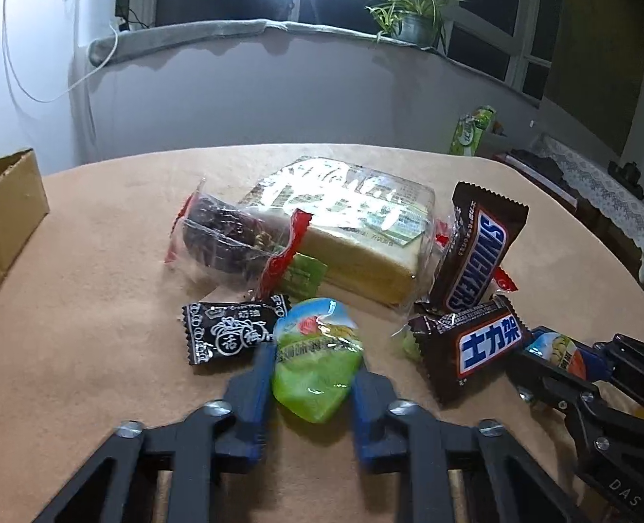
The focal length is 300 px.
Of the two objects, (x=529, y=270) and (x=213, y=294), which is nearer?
(x=213, y=294)

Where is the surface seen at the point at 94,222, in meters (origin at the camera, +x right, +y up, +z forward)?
(-0.178, 0.033, 0.184)

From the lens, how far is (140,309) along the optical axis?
0.433 ft

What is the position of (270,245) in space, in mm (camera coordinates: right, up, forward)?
(-24, 8, 141)

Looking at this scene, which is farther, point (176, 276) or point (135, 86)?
point (135, 86)

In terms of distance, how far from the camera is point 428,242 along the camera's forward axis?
16.0cm

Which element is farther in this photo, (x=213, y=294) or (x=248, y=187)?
(x=248, y=187)

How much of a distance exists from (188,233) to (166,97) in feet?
2.10

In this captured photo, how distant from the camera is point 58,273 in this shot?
13.9 centimetres

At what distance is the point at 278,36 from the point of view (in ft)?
1.85

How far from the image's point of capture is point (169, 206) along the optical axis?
8.26 inches

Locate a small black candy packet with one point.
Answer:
(233, 333)

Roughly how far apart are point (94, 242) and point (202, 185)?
10.4 cm

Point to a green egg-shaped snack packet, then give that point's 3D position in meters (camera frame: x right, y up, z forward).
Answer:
(316,365), at (-0.002, -0.037, 0.103)

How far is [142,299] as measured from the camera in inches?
5.43

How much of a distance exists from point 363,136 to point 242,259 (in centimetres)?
77.6

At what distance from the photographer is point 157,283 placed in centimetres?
14.8

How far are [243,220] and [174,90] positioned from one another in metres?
0.65

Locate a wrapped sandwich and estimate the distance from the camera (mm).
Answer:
(355, 229), 156 mm

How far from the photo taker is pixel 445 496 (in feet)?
0.14
